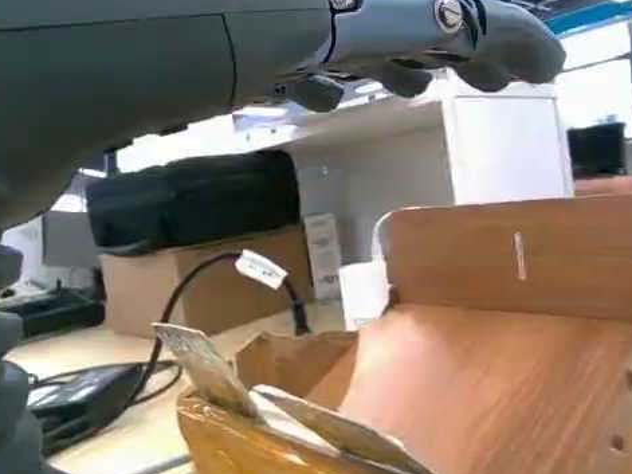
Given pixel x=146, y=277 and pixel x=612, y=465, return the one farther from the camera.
Pixel x=146, y=277
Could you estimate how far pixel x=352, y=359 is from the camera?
About 34.8 cm
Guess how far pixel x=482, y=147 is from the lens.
About 56.8 cm
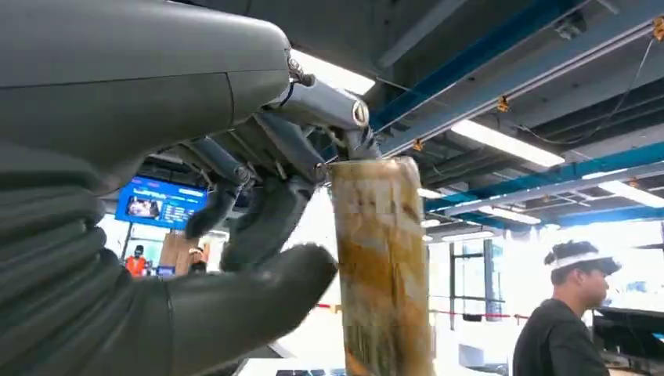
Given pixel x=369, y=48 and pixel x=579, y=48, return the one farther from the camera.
Pixel x=369, y=48
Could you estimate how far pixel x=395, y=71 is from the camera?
About 292.9 cm
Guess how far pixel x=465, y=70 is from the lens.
About 234.6 cm
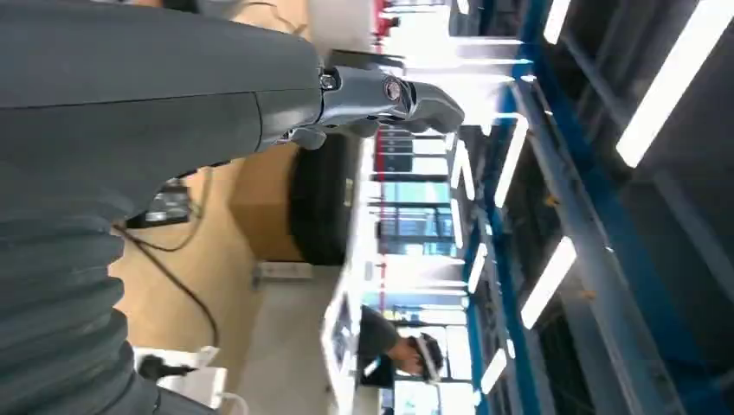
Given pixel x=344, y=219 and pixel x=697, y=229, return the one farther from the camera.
Pixel x=697, y=229
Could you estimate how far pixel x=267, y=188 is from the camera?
About 77.1 cm
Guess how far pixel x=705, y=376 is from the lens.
About 204.6 cm
